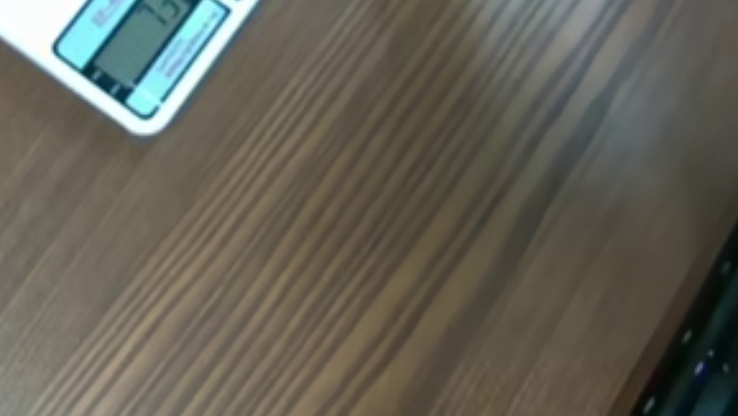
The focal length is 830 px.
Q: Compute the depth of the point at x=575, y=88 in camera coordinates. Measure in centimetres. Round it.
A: 44
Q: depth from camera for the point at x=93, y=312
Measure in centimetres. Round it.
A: 36
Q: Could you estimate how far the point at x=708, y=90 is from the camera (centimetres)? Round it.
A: 46
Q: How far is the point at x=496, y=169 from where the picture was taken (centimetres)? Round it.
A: 42
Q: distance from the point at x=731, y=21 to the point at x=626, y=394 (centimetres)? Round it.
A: 20
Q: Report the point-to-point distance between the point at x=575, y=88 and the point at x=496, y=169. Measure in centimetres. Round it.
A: 6
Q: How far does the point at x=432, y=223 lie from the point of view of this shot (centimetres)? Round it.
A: 41
